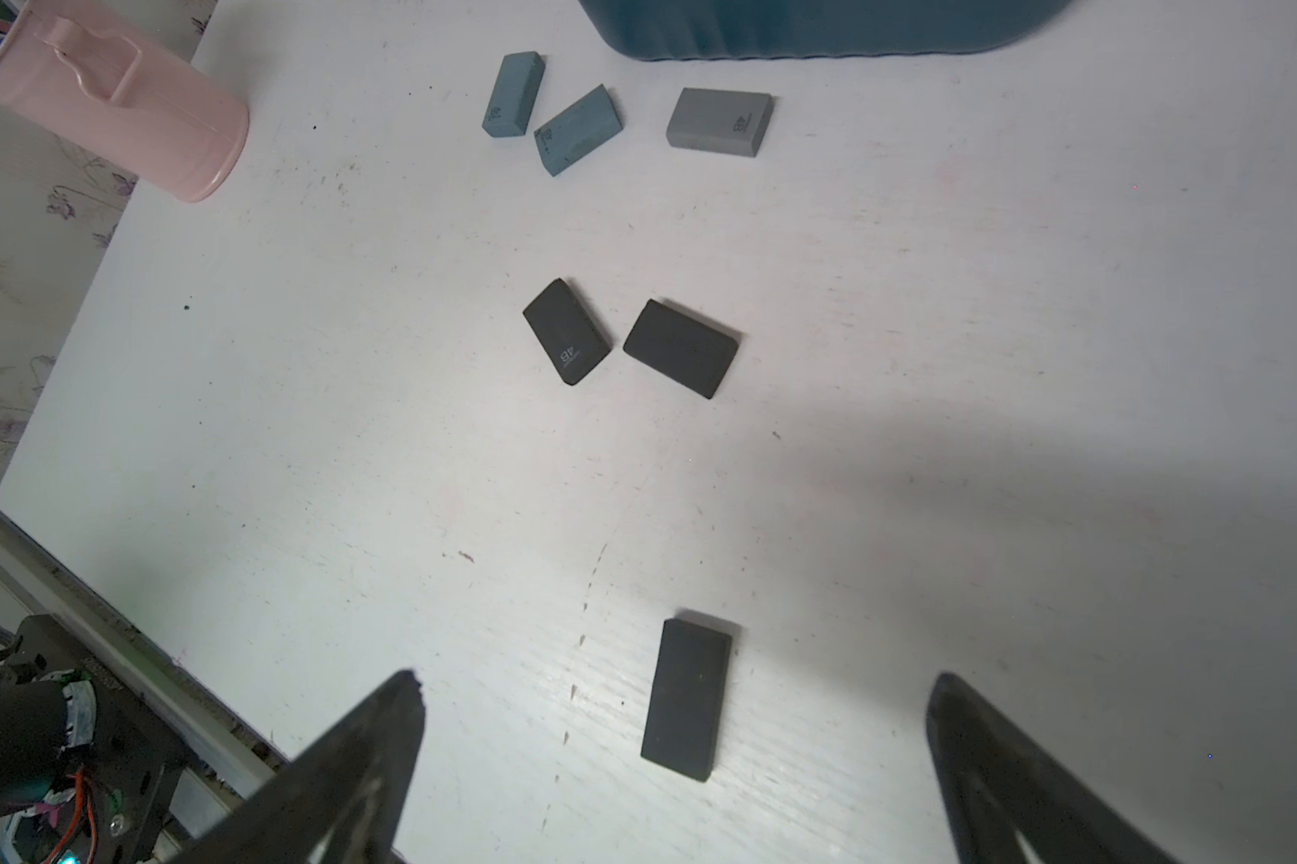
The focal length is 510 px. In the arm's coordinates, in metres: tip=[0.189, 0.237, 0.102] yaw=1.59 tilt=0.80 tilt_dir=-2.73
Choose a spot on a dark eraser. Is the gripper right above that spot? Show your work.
Dark eraser: at (688, 687)
Going straight down, the gripper lands at: (767, 635)
Error right in the picture ≈ -0.026 m
Error up in the picture ≈ -0.017 m
Picture right, in the arm's axes = (cos(yaw), sin(yaw)) = (cos(1.59), sin(1.59)) = (-0.019, 1.000)
Picture up, in the arm's axes = (-sin(yaw), cos(yaw)) = (-1.000, -0.019)
Move = error right * picture right + error up * picture up = -0.026 * (-0.019, 1.000) + (-0.017) * (-1.000, -0.019) = (0.017, -0.026) m
Goal = tip + move = (0.189, 0.237) + (0.017, -0.026) = (0.206, 0.211) m
Length of the move = sqrt(0.017^2 + (-0.026)^2) = 0.031 m
Lined up (within 0.02 m)? 0.031 >= 0.02, so no
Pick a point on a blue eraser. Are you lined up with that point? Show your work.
Blue eraser: at (588, 121)
Going straight down, the gripper lands at: (767, 635)
Error right in the picture ≈ -0.080 m
Error up in the picture ≈ 0.226 m
Picture right, in the arm's axes = (cos(yaw), sin(yaw)) = (cos(1.59), sin(1.59)) = (-0.019, 1.000)
Picture up, in the arm's axes = (-sin(yaw), cos(yaw)) = (-1.000, -0.019)
Move = error right * picture right + error up * picture up = -0.080 * (-0.019, 1.000) + 0.226 * (-1.000, -0.019) = (-0.224, -0.084) m
Goal = tip + move = (0.189, 0.237) + (-0.224, -0.084) = (-0.035, 0.153) m
Length of the move = sqrt((-0.224)^2 + (-0.084)^2) = 0.239 m
Lined up (within 0.02 m)? 0.239 >= 0.02, so no
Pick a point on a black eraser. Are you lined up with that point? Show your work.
Black eraser: at (558, 318)
Going straight down, the gripper lands at: (767, 635)
Error right in the picture ≈ -0.091 m
Error up in the picture ≈ 0.126 m
Picture right, in the arm's axes = (cos(yaw), sin(yaw)) = (cos(1.59), sin(1.59)) = (-0.019, 1.000)
Picture up, in the arm's axes = (-sin(yaw), cos(yaw)) = (-1.000, -0.019)
Move = error right * picture right + error up * picture up = -0.091 * (-0.019, 1.000) + 0.126 * (-1.000, -0.019) = (-0.124, -0.093) m
Goal = tip + move = (0.189, 0.237) + (-0.124, -0.093) = (0.065, 0.144) m
Length of the move = sqrt((-0.124)^2 + (-0.093)^2) = 0.155 m
Lined up (within 0.02 m)? 0.155 >= 0.02, so no
